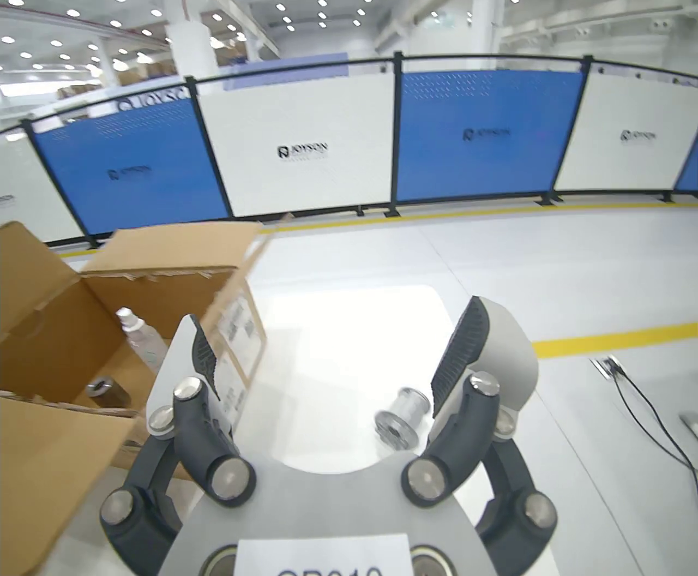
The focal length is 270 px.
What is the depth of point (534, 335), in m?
1.182
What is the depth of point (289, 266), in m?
1.844
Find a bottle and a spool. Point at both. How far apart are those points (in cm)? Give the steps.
Bottle: pixel (139, 335), depth ≈ 36.7 cm
Spool: pixel (403, 415), depth ≈ 31.2 cm
Difference in the image plane ≈ 36.4 cm
Depth difference = 36.7 - 31.2 = 5.5 cm
Straight-line distance = √(difference in the image plane² + depth difference²) = √(36.4² + 5.5²) = 36.8 cm
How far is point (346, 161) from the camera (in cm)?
220.1
